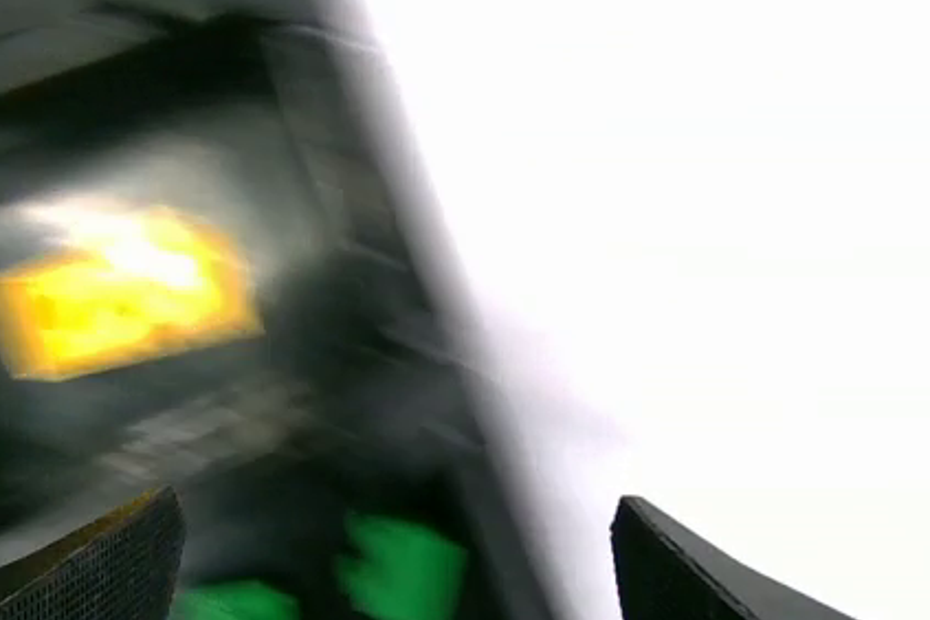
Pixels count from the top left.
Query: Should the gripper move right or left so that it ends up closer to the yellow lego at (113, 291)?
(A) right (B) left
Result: (B) left
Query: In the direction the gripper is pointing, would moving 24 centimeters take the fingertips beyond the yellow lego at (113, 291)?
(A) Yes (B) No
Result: (A) Yes
